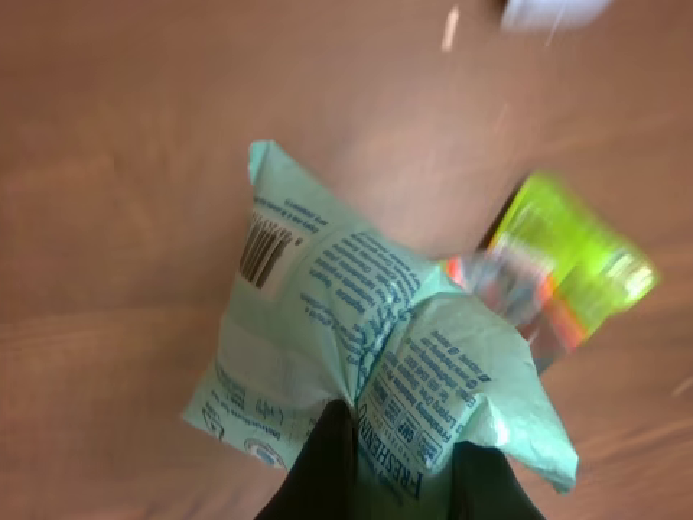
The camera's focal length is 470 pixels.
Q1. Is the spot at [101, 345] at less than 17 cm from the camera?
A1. no

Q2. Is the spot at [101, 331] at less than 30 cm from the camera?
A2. no

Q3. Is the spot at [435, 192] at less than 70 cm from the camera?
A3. yes

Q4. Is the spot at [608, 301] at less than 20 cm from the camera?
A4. no

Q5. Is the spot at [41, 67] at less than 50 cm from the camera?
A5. yes

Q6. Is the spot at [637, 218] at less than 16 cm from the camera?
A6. no

